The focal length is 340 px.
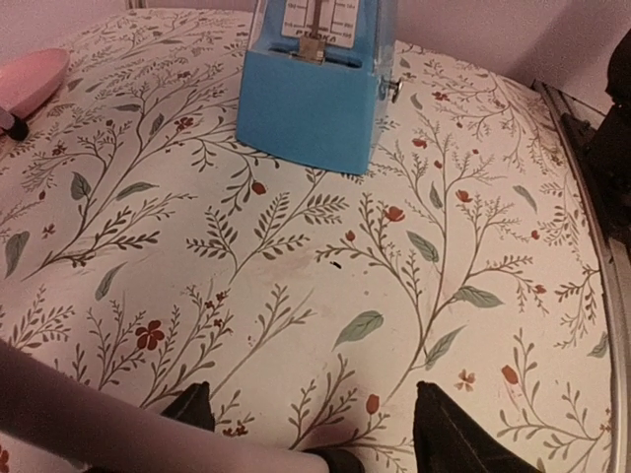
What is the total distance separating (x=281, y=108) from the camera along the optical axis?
189 millimetres

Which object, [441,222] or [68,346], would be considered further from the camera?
[441,222]

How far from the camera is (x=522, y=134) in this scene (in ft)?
0.897

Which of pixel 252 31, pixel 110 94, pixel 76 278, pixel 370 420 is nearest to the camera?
pixel 370 420

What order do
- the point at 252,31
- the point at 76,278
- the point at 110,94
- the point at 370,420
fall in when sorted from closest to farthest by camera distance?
the point at 370,420 → the point at 76,278 → the point at 252,31 → the point at 110,94

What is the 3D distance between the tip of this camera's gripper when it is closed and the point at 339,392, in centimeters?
3.6

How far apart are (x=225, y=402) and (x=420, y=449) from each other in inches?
2.99

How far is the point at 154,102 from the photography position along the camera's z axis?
0.250 metres

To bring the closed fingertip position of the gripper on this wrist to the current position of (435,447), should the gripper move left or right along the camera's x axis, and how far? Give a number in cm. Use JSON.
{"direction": "right", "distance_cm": 3.4}

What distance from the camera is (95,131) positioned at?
222mm

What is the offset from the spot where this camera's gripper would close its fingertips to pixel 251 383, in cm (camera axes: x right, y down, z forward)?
(-2.5, 0.9, 3.1)

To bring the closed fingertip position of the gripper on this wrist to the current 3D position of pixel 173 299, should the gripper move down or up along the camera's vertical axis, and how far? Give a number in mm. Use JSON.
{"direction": "up", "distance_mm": 21}

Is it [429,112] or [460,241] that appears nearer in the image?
[460,241]

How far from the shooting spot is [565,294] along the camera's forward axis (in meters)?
0.163

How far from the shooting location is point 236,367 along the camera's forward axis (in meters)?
0.129

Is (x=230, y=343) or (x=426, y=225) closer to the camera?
(x=230, y=343)

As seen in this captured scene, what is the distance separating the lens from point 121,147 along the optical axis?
21.1 centimetres

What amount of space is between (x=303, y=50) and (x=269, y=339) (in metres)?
0.151

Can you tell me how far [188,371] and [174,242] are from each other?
0.068m

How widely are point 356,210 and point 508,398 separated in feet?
0.421

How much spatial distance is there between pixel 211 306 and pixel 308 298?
0.146 feet

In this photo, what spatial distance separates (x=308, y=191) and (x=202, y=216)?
0.062m

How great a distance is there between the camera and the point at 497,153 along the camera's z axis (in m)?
0.244

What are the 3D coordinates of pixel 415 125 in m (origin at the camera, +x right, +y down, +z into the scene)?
(0.083, -0.086, 0.254)

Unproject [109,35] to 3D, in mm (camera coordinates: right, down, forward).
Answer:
(-297, -288, 373)

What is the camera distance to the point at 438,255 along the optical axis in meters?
0.173

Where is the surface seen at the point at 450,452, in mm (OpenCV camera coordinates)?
(34, 55, 67)
